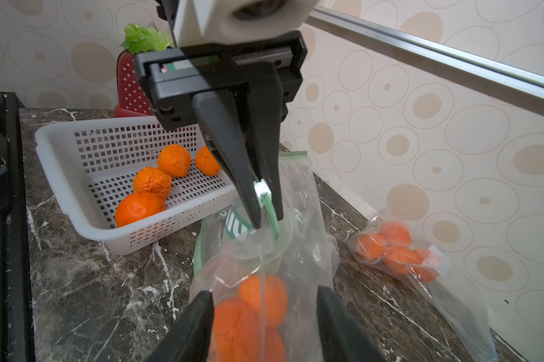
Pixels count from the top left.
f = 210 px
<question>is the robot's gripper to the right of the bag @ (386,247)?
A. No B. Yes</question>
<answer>A</answer>
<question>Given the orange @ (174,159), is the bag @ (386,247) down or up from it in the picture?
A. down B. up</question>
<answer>A</answer>
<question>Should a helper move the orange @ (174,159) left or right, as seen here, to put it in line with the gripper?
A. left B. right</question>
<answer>B</answer>
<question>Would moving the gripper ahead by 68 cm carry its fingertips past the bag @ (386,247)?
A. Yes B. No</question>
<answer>A</answer>
